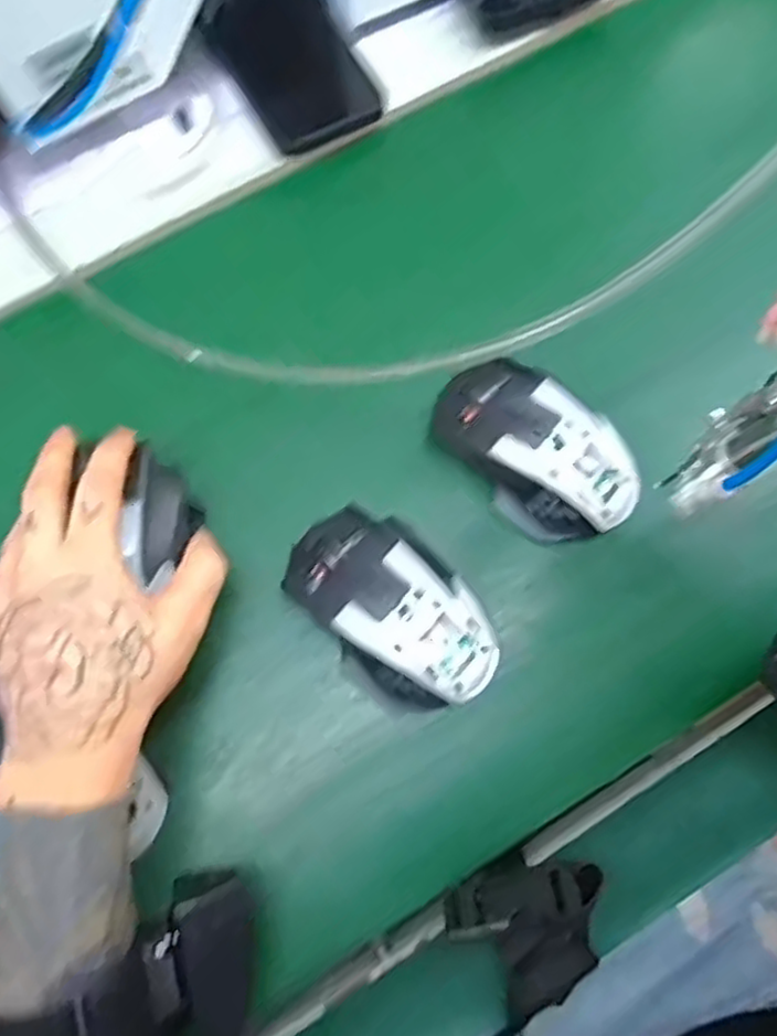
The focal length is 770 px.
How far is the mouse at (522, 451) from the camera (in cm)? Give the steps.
Edge pixels: (458, 373), (615, 528)
Real span ≈ 11.8 cm
Span in the image = √((615 - 458)² + (528 - 373)²) = 221 px
Depth = focal length × real span / span in the image = 770 × 11.8 / 221 = 41.1 cm
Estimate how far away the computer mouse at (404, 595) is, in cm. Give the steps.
Edge pixels: (310, 527), (479, 695)
Real span ≈ 12.2 cm
Span in the image = √((479 - 310)² + (695 - 527)²) = 238 px
Depth = focal length × real span / span in the image = 770 × 12.2 / 238 = 39.5 cm
